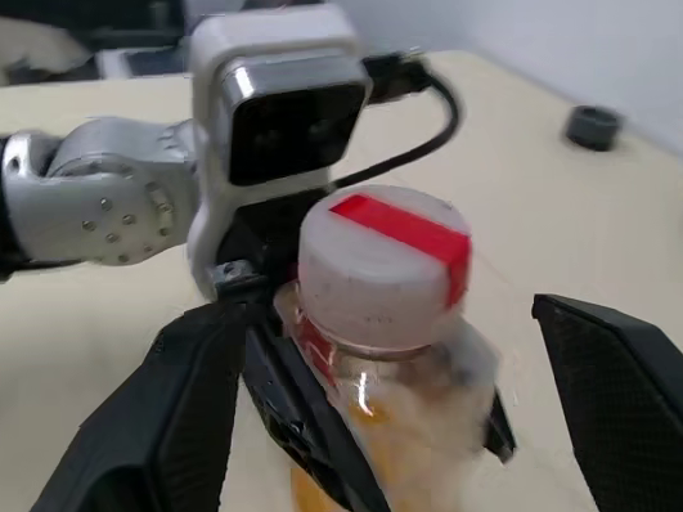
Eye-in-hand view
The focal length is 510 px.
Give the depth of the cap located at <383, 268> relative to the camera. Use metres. about 0.107 m
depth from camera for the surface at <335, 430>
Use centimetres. about 12.2 cm
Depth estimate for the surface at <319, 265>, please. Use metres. about 0.113 m
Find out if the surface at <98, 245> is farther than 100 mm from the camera yes
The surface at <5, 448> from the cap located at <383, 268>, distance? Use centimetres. about 25.0 cm
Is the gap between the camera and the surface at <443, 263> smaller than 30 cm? yes
